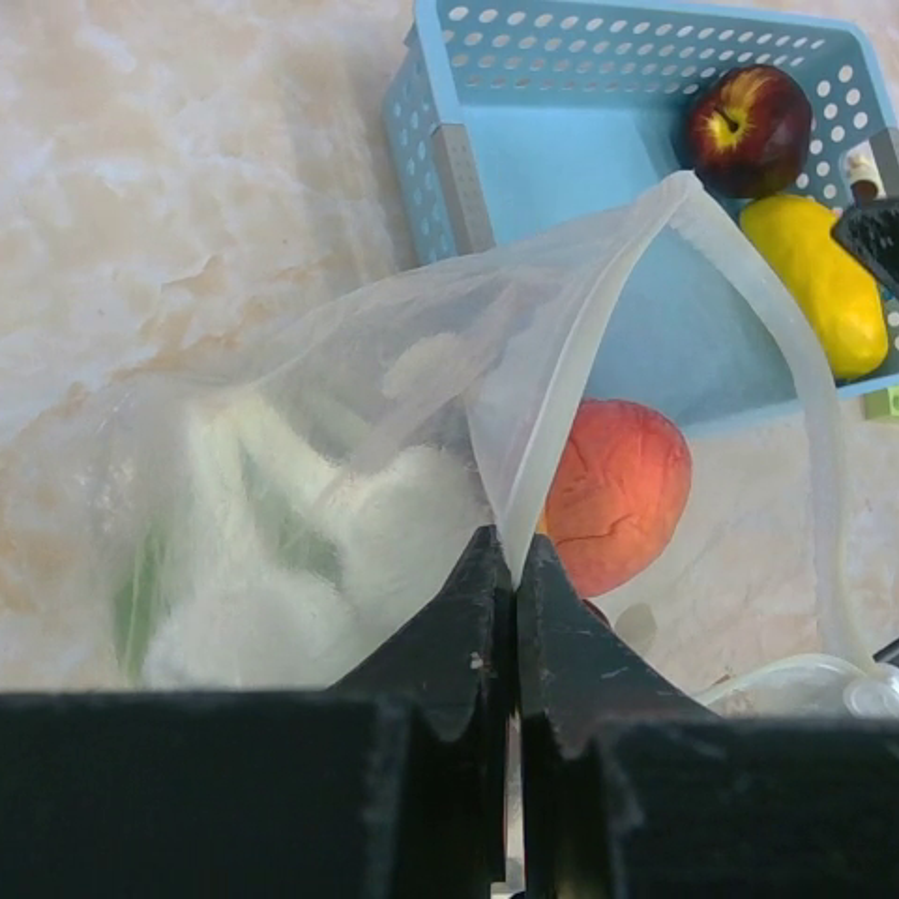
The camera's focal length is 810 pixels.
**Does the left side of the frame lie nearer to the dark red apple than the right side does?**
no

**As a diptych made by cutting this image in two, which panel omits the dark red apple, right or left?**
left

